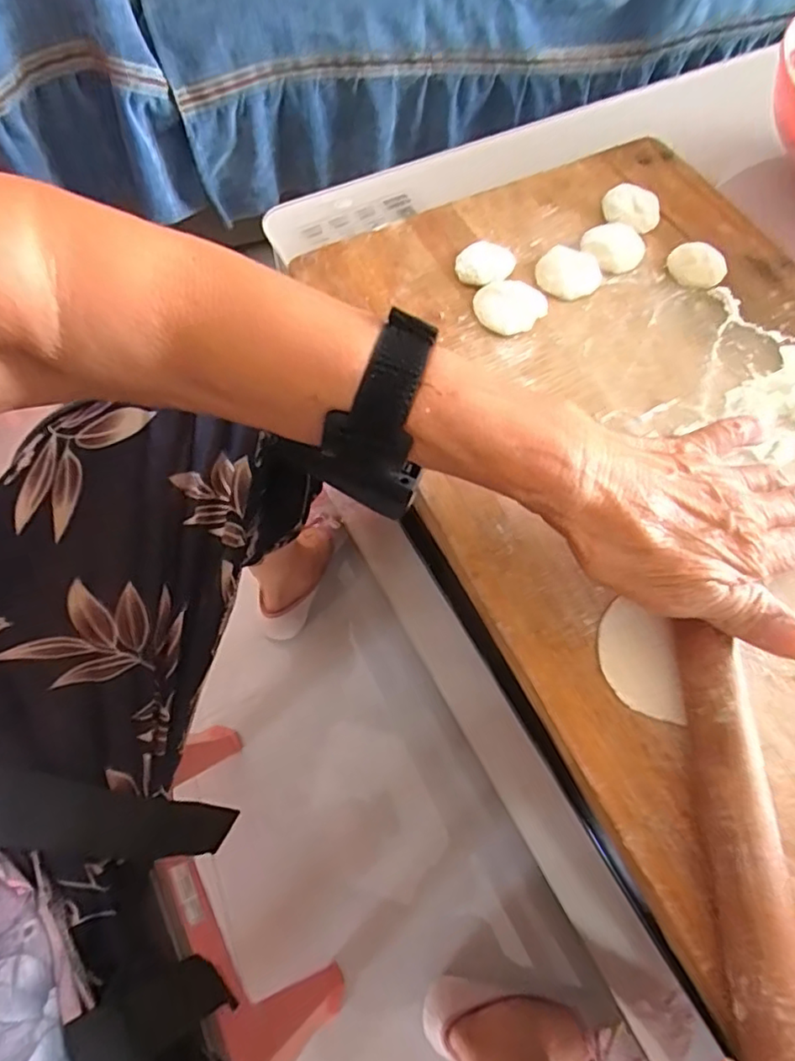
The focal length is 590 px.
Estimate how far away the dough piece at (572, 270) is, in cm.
37.6
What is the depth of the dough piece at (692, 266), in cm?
37.9
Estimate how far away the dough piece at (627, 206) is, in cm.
40.2
